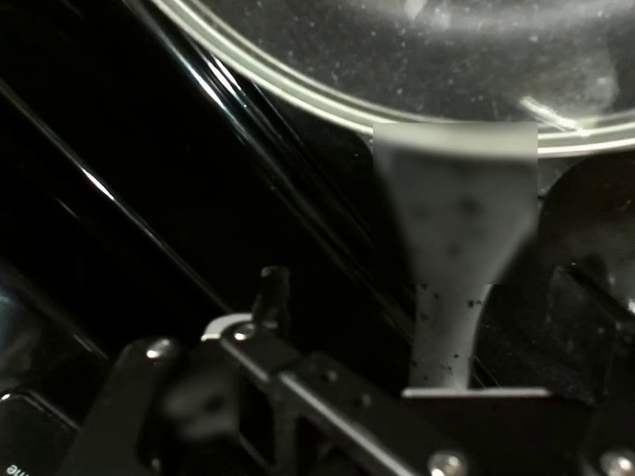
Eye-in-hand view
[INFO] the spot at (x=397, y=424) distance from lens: 0.076 m
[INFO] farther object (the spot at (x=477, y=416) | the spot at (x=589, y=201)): The spot at (x=589, y=201)
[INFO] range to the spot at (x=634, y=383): 0.088 m
